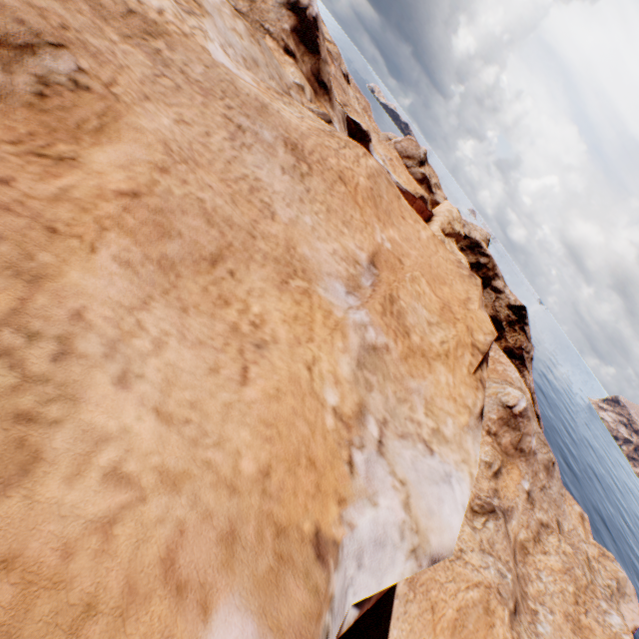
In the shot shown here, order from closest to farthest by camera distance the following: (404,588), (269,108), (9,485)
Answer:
(9,485), (269,108), (404,588)

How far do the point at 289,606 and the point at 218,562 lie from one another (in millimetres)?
689

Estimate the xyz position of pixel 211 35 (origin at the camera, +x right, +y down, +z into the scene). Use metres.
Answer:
(-2.55, -6.68, 7.52)

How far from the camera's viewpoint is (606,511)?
60844 mm

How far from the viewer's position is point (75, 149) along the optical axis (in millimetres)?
3879

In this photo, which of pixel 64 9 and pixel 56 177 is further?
pixel 64 9

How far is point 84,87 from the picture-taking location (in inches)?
167

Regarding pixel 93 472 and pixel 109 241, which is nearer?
pixel 93 472

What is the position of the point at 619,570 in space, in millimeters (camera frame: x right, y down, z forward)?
(18429, 15424, 19625)

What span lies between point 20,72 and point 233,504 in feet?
18.0

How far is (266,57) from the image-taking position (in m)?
10.6

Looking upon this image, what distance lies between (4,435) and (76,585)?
93 centimetres

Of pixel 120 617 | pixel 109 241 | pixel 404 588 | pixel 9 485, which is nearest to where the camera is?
pixel 120 617

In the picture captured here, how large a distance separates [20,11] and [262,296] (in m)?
4.64

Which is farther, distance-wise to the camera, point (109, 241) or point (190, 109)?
point (190, 109)

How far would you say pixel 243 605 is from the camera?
2.00 meters

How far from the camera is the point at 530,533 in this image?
60.4 ft

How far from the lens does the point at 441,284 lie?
29.1 feet

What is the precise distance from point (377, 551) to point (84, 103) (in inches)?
261

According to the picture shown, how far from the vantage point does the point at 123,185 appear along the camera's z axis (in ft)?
12.6

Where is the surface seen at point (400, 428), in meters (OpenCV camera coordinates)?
(1.34, 1.80, 5.27)

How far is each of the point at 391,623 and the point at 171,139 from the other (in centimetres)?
1676

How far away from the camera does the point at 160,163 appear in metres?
4.45
